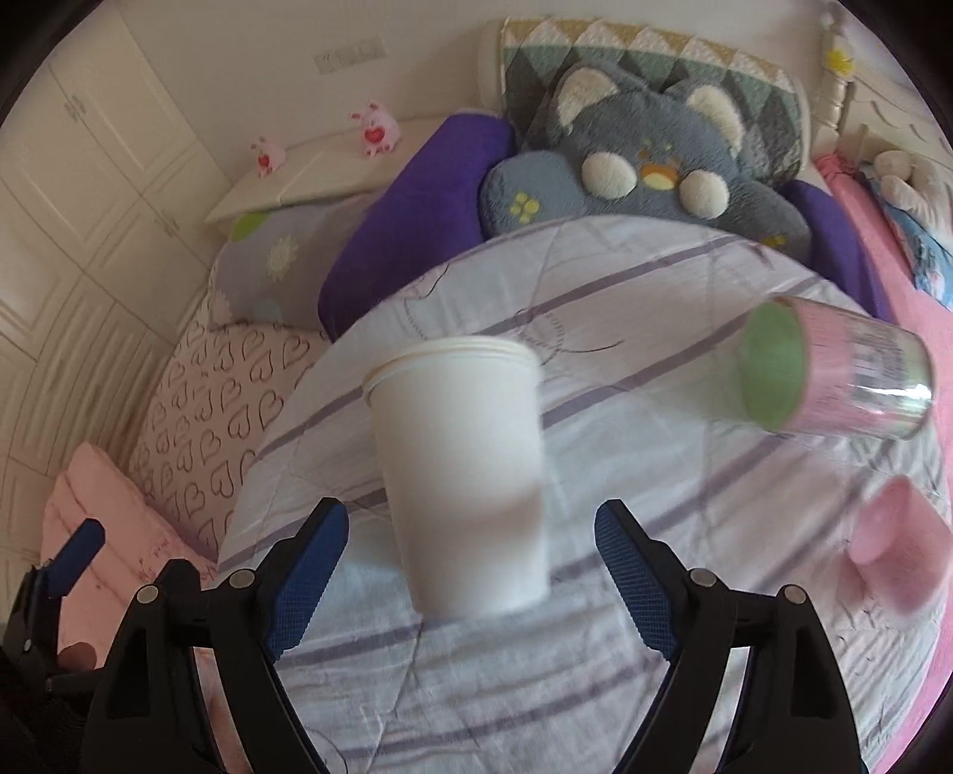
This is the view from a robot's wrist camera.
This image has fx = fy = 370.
Q: Which way should the plush cat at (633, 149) slide to get farther from the centre of the photo, right or left?
A: Right.
Q: If the cup were moved to the other side of the plush cat, which way would it travel in the picture, left or right?
A: Right.
Q: Suppose a lens blur is added that grows stronger with distance from the camera. Which of the plush cat or the cup would be more blurred?
A: The plush cat.
Q: In a depth map from this camera where larger values mean farther, would the plush cat have a smaller value than the cup?
A: No.
